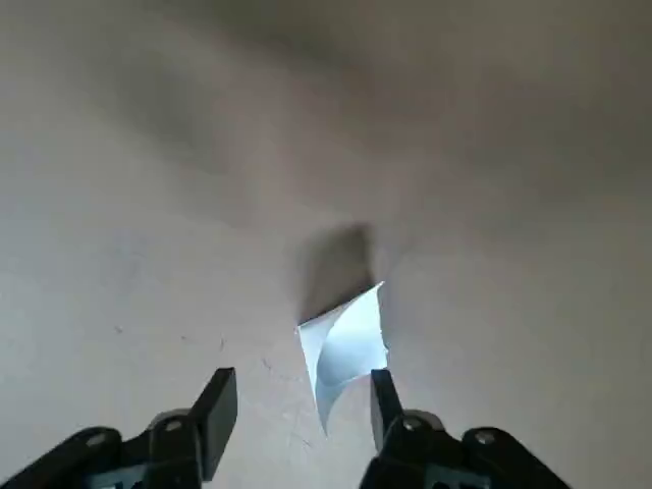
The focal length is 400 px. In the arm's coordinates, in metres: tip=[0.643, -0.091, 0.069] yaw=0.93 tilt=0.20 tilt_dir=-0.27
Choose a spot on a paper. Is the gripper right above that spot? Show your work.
Paper: at (342, 345)
Where the gripper would land: (303, 311)
Offset right in the picture: about 0.021 m
Offset up in the picture: about -0.018 m
Picture right, in the arm's axes = (cos(yaw), sin(yaw)) = (cos(0.93), sin(0.93)) = (0.598, 0.802)
Picture up, in the arm's axes = (-sin(yaw), cos(yaw)) = (-0.802, 0.598)
Move = offset right * picture right + offset up * picture up = 0.021 * (0.598, 0.802) + (-0.018) * (-0.802, 0.598) = (0.027, 0.006) m
Target = tip + move = (0.643, -0.091) + (0.027, 0.006) = (0.670, -0.085) m
Length of the move = sqrt(0.027^2 + 0.006^2) = 0.028 m
Lined up (within 0.02 m)? 0.028 >= 0.02, so no
